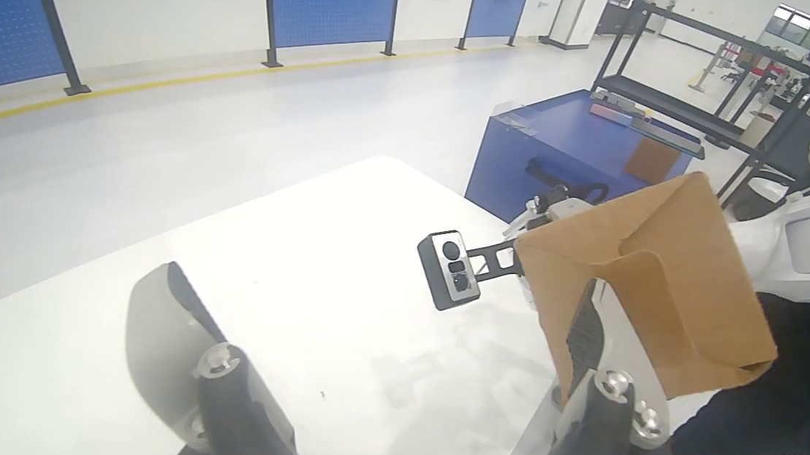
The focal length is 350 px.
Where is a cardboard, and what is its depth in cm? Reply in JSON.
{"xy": [662, 243], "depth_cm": 14.2}
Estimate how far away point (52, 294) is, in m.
0.44
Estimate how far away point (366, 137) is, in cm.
239.2
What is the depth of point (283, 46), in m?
3.03
